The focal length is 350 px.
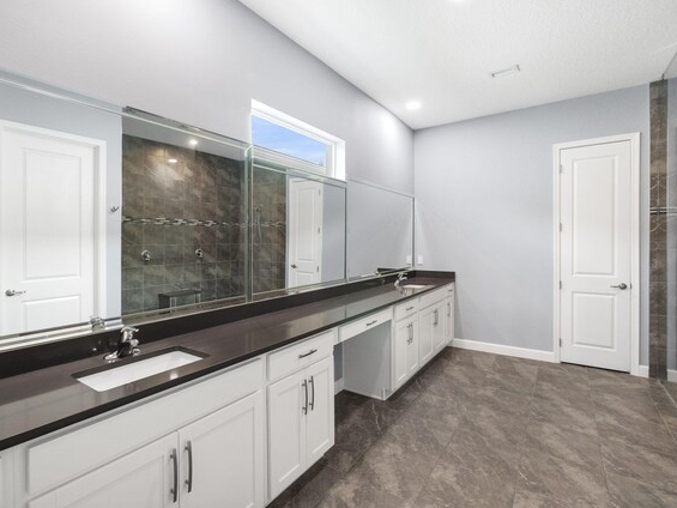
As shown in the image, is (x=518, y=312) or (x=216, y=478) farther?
(x=518, y=312)

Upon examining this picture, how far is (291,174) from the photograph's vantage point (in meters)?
2.60

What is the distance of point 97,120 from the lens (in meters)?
1.49

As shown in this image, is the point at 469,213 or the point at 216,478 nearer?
the point at 216,478

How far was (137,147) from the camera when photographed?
64.8 inches

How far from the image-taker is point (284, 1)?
2.09m

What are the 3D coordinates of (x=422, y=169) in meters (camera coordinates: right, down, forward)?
(1.08, -1.10, 4.52)

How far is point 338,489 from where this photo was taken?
189 centimetres

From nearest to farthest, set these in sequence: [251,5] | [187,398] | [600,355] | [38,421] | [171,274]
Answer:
1. [38,421]
2. [187,398]
3. [171,274]
4. [251,5]
5. [600,355]

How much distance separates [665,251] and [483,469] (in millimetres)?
2680

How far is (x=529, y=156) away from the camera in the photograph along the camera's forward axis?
152 inches

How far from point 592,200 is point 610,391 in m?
1.80

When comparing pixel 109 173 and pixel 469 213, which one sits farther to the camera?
pixel 469 213

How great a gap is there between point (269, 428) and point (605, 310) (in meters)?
3.56

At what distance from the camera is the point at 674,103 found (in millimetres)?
2804

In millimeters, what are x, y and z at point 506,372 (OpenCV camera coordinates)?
(1655, 1159, 3523)

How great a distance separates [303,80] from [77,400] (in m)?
2.40

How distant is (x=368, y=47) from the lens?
2590mm

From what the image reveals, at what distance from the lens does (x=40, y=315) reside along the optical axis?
4.42 ft

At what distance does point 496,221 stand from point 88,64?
154 inches

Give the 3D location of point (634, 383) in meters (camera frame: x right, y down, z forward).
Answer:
(2.69, 1.17, 3.25)

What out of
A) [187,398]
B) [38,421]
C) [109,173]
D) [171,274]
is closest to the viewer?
[38,421]

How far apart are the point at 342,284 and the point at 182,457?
6.49ft
